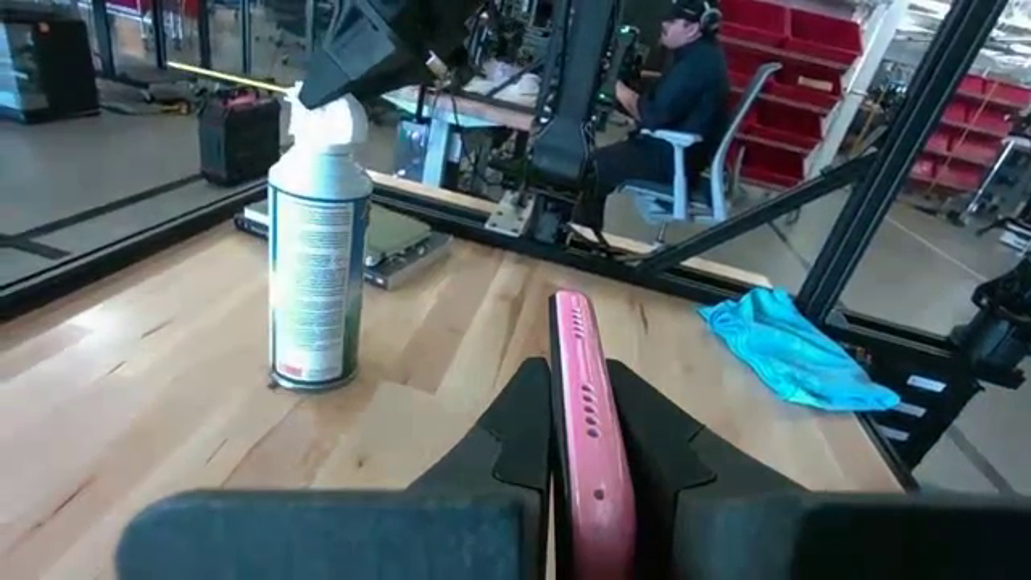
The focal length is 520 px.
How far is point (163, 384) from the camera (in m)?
0.380
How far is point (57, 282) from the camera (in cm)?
43.0
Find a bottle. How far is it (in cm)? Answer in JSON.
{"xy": [319, 184], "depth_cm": 33.0}
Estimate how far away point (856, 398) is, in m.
0.545
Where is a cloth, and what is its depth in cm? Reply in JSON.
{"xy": [796, 360], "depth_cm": 58.6}
